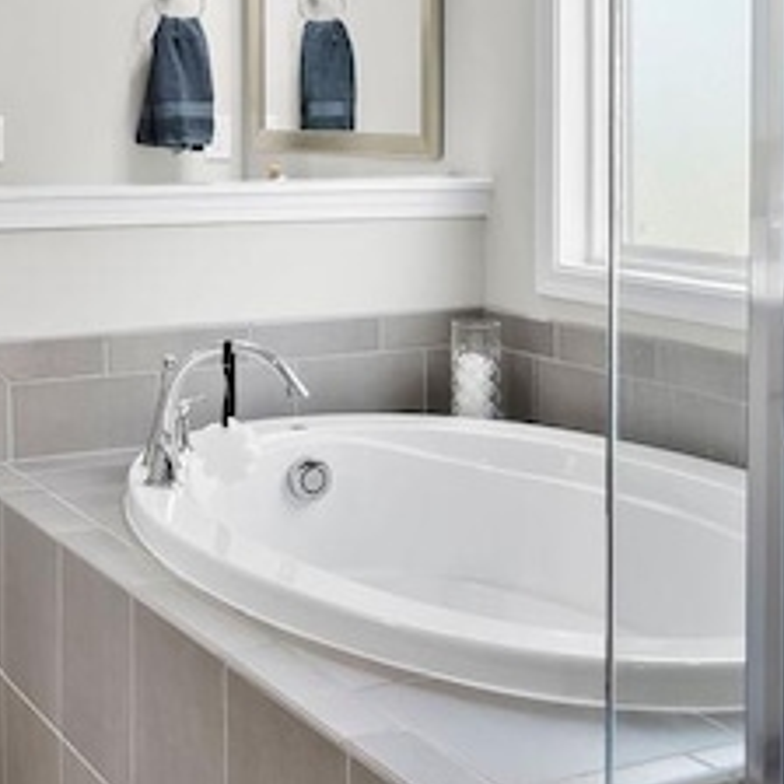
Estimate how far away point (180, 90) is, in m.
4.191
